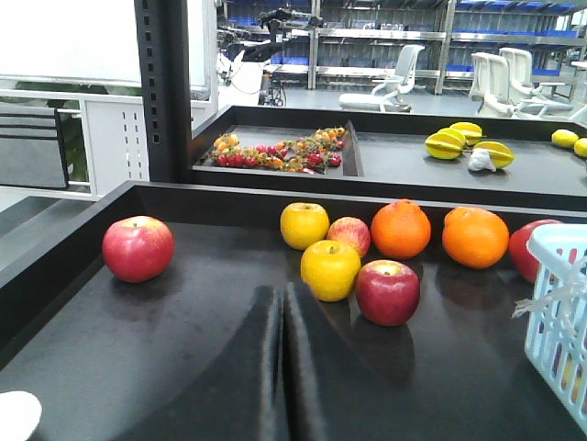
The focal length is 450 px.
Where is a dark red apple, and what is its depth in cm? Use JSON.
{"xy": [387, 292], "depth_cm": 55.1}
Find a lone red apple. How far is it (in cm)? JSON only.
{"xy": [138, 248], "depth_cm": 61.1}
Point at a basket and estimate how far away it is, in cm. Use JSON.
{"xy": [565, 303], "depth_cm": 42.7}
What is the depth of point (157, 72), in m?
0.791
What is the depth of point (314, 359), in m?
0.080
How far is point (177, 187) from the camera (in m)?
0.826
